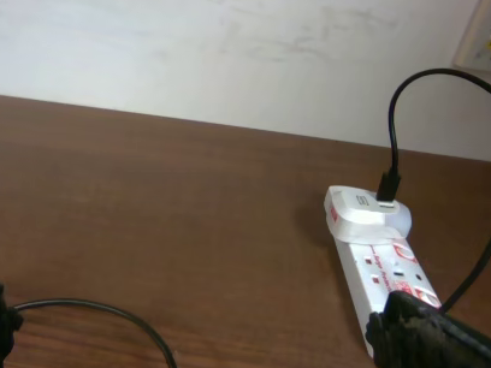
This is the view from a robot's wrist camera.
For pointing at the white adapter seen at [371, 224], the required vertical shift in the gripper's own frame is down.
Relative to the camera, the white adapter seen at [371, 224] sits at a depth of 13.6 inches.
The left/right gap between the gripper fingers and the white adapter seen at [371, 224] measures 6.0 inches right.
